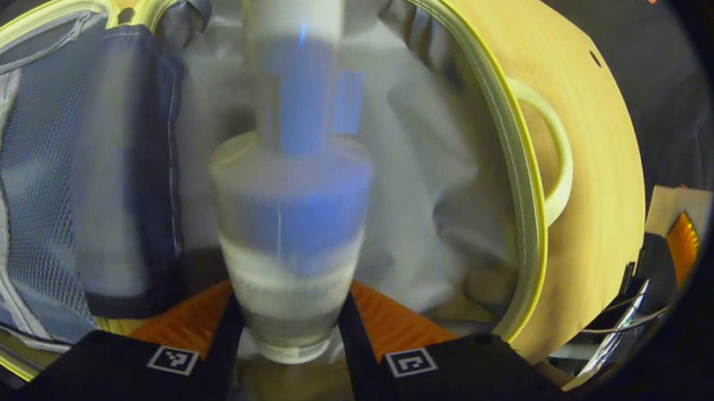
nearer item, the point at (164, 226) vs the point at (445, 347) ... The point at (445, 347).
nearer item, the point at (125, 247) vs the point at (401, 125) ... The point at (125, 247).
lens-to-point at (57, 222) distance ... 78 mm.
